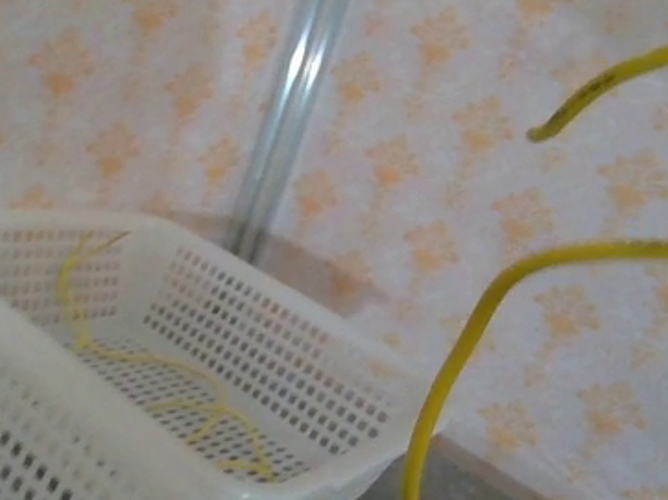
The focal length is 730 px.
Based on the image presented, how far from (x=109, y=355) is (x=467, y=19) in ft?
1.460

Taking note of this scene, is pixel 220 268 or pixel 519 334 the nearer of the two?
pixel 220 268

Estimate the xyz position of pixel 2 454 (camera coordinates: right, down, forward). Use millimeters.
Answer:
(-170, 105, 352)

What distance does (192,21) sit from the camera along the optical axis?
642 millimetres

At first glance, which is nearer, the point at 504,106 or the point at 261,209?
the point at 504,106

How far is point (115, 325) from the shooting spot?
641mm

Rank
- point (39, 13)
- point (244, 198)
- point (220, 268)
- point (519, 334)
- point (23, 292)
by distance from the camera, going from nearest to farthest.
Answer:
point (39, 13)
point (23, 292)
point (220, 268)
point (519, 334)
point (244, 198)

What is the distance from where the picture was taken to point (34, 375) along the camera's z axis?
35.4 cm

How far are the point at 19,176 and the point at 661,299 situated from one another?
0.534m

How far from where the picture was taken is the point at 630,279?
0.642 metres

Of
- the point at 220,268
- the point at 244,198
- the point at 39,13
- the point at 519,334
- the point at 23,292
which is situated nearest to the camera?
the point at 39,13

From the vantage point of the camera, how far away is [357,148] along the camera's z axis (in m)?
0.763

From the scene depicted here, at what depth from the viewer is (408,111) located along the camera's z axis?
2.408 ft

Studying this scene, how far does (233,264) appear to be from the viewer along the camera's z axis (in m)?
0.626

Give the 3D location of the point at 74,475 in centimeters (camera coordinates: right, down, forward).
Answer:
(-12.4, 10.8, 33.1)

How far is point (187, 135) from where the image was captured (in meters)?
0.696

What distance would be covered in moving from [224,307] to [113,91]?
20.1 cm

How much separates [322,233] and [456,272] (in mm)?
155

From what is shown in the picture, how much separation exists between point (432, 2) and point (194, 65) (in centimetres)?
23.4

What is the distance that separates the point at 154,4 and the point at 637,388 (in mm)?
520

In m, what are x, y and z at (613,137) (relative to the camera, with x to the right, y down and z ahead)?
(0.235, -0.094, 0.645)

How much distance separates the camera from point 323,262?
787mm

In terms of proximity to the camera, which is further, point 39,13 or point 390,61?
point 390,61
